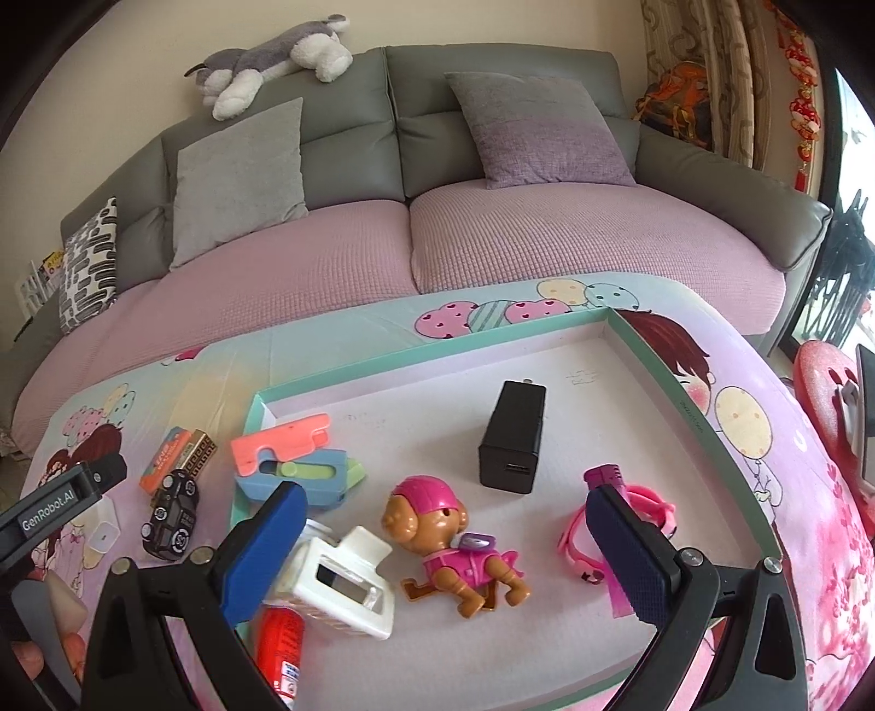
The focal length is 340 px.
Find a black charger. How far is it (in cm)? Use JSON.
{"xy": [514, 443], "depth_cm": 16.4}
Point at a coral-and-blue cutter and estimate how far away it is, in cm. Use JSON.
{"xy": [295, 459], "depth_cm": 18.7}
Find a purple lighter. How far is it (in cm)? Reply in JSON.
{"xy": [604, 476], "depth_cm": 15.7}
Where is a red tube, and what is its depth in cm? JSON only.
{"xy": [279, 651], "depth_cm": 11.0}
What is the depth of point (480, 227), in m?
0.475
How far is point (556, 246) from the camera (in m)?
0.421
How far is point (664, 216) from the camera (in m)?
0.500
